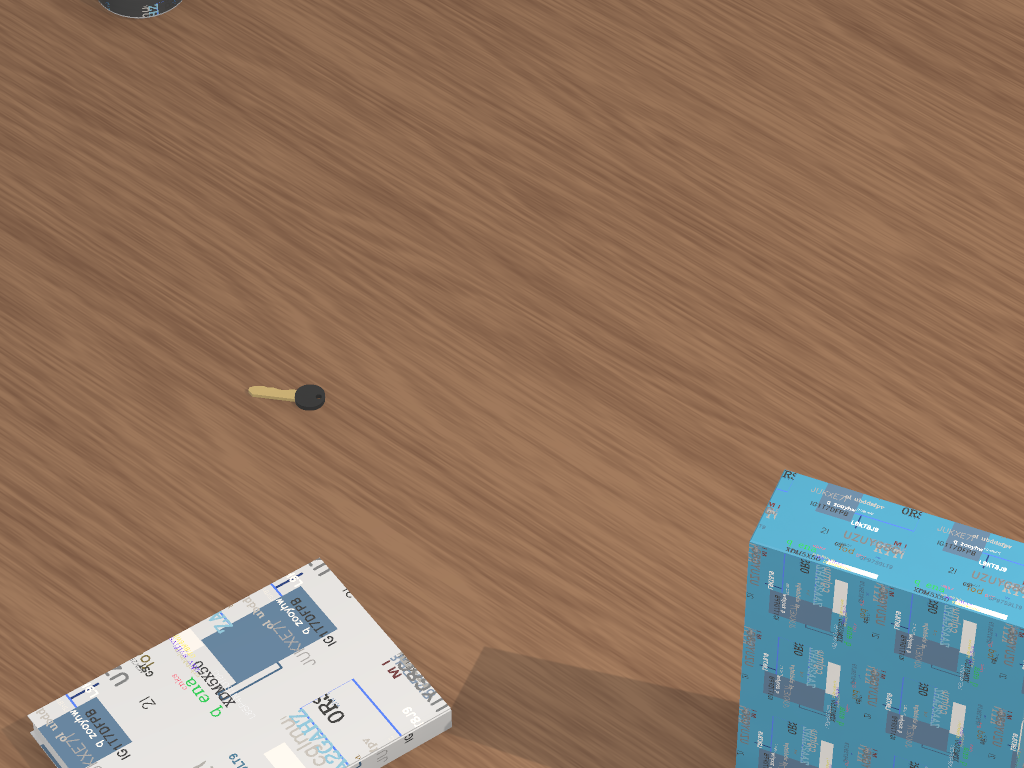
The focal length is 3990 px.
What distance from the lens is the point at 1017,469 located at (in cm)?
249.6

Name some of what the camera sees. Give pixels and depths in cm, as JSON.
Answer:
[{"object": "key", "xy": [298, 396], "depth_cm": 253.5}]

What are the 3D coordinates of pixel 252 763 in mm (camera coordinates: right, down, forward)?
(-151, 221, 2327)

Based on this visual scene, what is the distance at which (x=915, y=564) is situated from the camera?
2.162m

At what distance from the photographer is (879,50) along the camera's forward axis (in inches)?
108.15

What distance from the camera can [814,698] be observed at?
2.252 meters

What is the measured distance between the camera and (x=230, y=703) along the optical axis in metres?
2.356

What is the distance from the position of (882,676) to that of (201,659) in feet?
1.390

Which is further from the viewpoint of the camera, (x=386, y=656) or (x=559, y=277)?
(x=559, y=277)

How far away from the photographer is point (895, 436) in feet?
8.249

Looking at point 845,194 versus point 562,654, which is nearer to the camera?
point 562,654

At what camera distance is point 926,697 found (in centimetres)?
221.0

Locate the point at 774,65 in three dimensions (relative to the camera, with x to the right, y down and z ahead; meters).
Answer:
(0.180, -0.218, 2.738)

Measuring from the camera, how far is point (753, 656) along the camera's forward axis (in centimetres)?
224.6

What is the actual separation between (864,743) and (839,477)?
27.1 centimetres

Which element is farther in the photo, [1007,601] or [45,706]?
[45,706]

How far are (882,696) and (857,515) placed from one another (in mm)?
111

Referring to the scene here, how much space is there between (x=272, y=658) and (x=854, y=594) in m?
0.392
